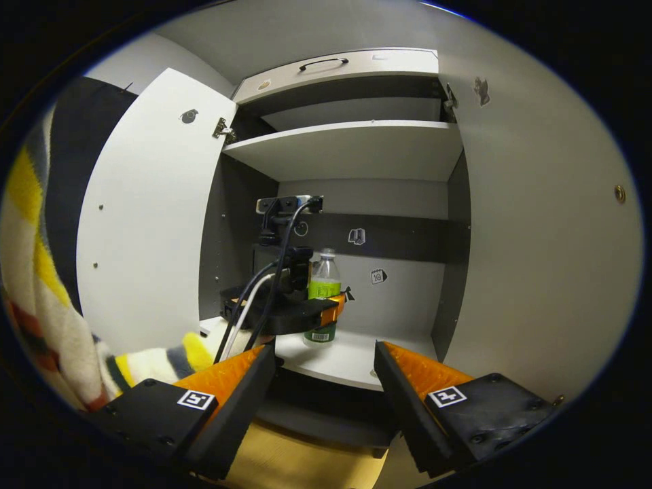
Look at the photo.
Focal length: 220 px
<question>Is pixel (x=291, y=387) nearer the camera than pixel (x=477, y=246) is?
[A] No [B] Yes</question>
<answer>A</answer>
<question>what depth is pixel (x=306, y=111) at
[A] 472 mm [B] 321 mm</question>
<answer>A</answer>
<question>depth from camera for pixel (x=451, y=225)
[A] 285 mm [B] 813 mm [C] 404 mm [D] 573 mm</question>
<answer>C</answer>
